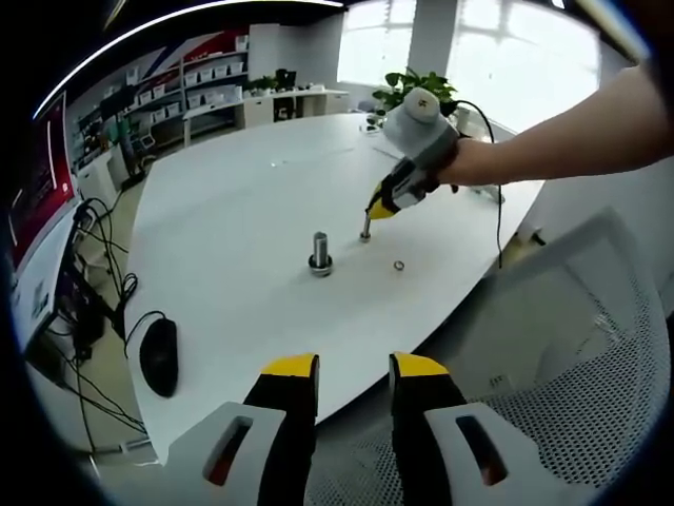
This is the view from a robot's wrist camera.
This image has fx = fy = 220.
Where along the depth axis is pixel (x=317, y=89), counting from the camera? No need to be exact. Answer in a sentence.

Pixel (x=317, y=89) is at a depth of 2.94 m.

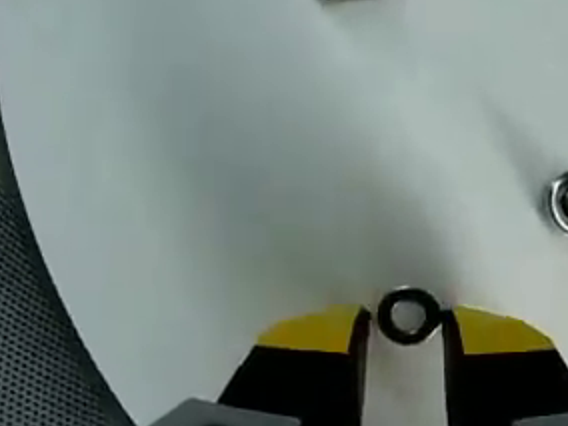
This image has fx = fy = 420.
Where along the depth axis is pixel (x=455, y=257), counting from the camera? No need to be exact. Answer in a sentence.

Pixel (x=455, y=257) is at a depth of 0.12 m.

